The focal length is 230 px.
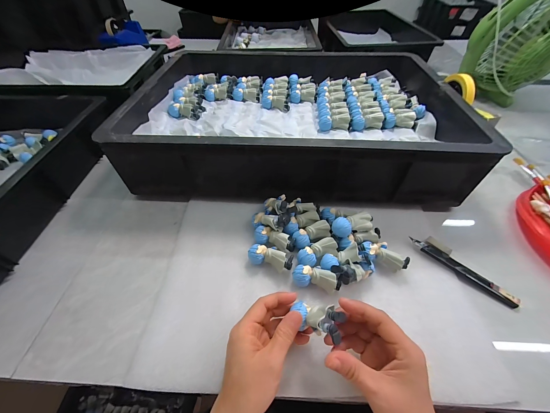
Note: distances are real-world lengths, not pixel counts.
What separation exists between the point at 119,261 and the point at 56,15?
2.783 ft

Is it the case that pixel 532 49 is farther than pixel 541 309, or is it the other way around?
pixel 532 49

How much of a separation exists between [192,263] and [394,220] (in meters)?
0.324

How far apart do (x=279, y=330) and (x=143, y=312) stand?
0.184m

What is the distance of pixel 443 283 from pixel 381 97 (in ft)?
1.263

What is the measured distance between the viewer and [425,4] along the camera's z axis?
167.4 centimetres

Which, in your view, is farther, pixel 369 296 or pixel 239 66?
pixel 239 66

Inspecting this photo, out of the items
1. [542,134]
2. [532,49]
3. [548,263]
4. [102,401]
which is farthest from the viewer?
[102,401]

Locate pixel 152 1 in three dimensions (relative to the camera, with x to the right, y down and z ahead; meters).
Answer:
(-0.986, -1.644, 1.862)

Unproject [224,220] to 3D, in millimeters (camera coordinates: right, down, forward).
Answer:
(-84, 23, 384)

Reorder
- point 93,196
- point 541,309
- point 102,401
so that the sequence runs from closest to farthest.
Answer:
point 541,309, point 93,196, point 102,401

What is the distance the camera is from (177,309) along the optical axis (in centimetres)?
29.8

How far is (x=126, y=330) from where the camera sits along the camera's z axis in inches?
11.16

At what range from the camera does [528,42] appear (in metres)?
0.528

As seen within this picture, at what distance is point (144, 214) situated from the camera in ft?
1.314

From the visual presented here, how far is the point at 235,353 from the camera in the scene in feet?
0.716

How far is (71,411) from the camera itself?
73.2cm

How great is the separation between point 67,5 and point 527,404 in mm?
1326

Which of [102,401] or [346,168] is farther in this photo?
[102,401]

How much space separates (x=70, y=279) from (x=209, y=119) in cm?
35.1

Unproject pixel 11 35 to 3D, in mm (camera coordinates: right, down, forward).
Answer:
(-813, -528, 714)

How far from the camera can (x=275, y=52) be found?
0.577m

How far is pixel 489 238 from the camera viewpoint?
364 millimetres
